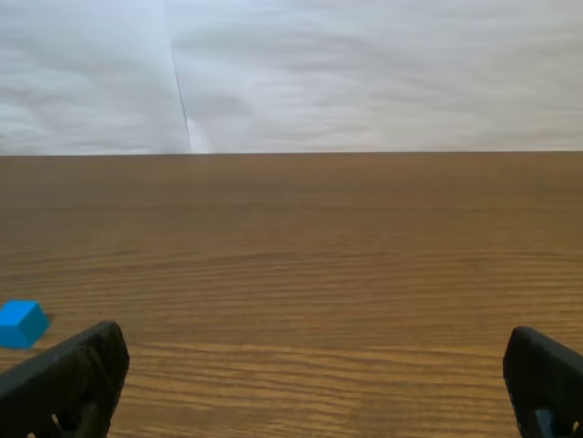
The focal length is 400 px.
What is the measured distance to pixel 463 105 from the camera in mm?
573

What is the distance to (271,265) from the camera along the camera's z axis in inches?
15.78

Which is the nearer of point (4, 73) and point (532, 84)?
point (532, 84)

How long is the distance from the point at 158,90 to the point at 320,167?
0.887 ft

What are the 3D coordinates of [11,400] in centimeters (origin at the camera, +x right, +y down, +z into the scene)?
(-4.7, 3.0, 6.8)

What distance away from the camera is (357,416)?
25.9 cm

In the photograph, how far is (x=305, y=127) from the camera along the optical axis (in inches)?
24.31

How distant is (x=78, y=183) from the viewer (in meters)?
0.588

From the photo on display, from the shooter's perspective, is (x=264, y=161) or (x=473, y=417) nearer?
(x=473, y=417)

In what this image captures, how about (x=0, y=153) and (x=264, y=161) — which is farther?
(x=0, y=153)

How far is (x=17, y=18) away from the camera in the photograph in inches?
22.74

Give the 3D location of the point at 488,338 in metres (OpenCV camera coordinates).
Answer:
(0.157, 0.095, 0.305)

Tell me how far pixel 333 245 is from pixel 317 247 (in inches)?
0.69

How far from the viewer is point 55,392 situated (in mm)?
76

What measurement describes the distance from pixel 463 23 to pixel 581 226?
29.8cm

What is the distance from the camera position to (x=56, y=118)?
654mm

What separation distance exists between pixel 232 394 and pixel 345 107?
44.5 cm
